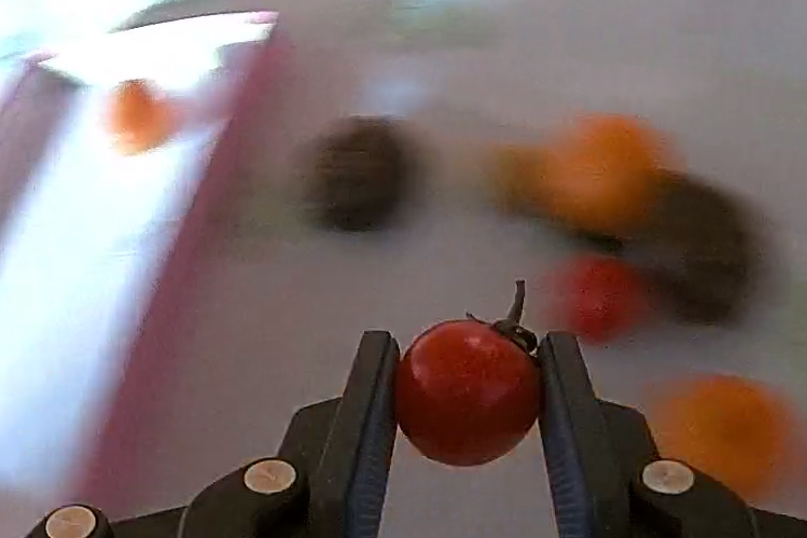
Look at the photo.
Suppose a depth-based mist overlay is applied to the picture. Which of the dark brown fruit at pixel (363, 167) or the small red fruit at pixel (465, 376) would be hidden less by the mist? the small red fruit
Would the dark brown fruit at pixel (363, 167) need a longer hook than the small red fruit at pixel (465, 376) to pull it in to the camera? yes
Viewing this photo on a small screen that starts at the top and scrolls down, which of the small red fruit at pixel (465, 376) or the dark brown fruit at pixel (363, 167) comes into view last? the small red fruit
